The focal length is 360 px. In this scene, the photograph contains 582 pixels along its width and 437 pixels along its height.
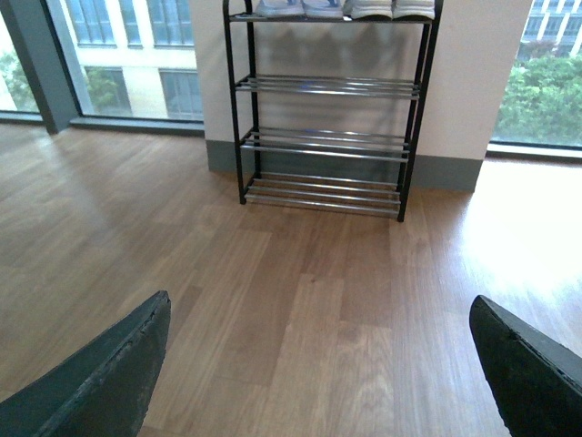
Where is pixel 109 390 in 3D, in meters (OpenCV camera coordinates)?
(-0.036, 0.033, 0.071)

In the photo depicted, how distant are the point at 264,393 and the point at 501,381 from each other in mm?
605

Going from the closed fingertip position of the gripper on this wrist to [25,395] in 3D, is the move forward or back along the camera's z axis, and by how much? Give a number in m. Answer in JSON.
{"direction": "back", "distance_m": 0.040}

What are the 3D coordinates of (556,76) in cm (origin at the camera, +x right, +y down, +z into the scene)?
(90.4, -49.7, 122.1)

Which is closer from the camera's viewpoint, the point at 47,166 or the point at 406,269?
the point at 406,269

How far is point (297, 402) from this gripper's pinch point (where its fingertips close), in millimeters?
581

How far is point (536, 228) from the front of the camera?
1014 millimetres

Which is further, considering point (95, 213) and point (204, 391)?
point (95, 213)

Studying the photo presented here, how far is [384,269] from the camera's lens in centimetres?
88.9

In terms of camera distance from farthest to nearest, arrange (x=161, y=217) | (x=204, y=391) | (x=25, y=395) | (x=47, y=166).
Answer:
(x=47, y=166)
(x=161, y=217)
(x=204, y=391)
(x=25, y=395)

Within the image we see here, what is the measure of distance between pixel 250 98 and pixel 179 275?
0.619m

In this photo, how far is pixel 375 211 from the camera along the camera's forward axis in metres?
1.096

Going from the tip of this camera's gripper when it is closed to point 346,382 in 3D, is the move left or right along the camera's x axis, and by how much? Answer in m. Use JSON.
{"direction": "right", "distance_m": 0.090}

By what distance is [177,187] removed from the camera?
49.39 inches

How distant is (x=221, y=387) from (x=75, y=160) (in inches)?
48.29

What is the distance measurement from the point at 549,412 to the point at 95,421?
0.089 metres

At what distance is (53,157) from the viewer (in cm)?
148.0

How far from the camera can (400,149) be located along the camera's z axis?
1142mm

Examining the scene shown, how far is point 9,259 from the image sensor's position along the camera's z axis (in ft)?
3.095

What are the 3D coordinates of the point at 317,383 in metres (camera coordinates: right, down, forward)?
(0.047, 0.284, 0.637)

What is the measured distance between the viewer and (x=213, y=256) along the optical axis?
3.083 ft

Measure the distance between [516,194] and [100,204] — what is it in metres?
1.349

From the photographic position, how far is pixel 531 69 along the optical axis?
122.4 centimetres

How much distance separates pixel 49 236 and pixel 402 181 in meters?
1.071

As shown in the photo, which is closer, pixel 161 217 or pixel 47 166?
pixel 161 217

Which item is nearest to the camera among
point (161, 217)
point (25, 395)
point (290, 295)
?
point (25, 395)

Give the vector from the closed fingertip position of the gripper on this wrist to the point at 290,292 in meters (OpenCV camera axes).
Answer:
(-0.010, 0.137, 0.726)
